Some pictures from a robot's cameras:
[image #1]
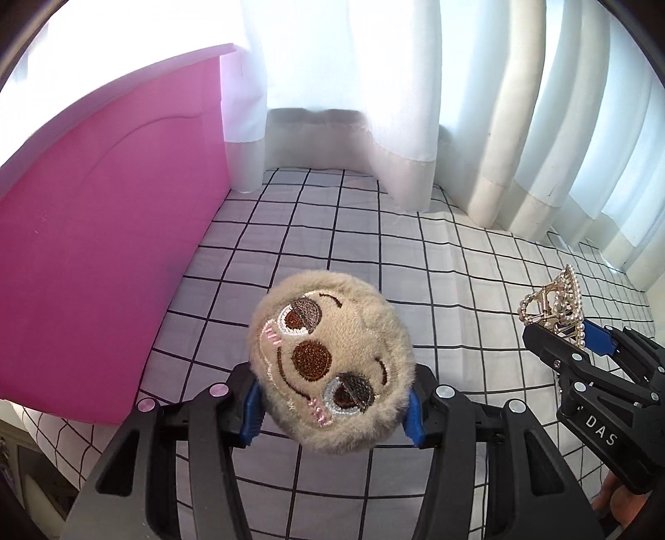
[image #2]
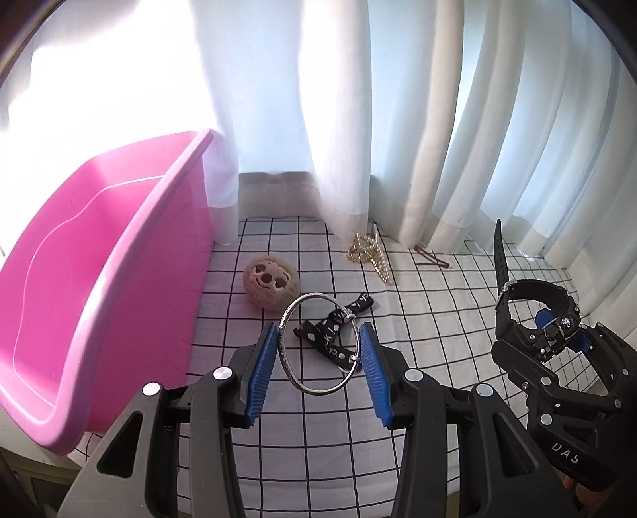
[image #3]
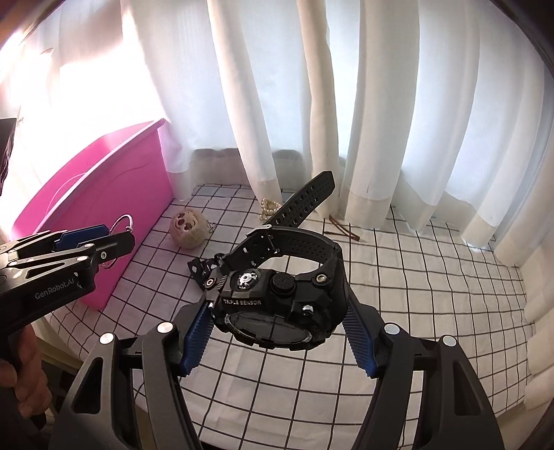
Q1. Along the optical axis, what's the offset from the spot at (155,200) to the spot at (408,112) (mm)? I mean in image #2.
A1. About 117 millimeters.

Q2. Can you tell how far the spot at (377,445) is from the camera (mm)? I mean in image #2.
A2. Roughly 202 millimeters.

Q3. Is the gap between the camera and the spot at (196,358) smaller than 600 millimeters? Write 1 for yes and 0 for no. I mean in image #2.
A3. 1

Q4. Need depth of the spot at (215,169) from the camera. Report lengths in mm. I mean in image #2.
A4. Estimated at 284 millimeters.

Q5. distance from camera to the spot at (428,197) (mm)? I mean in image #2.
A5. Roughly 312 millimeters.

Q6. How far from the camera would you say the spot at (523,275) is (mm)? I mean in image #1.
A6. It's 234 millimeters away.

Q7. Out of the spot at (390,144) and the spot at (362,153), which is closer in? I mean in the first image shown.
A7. The spot at (390,144) is nearer.

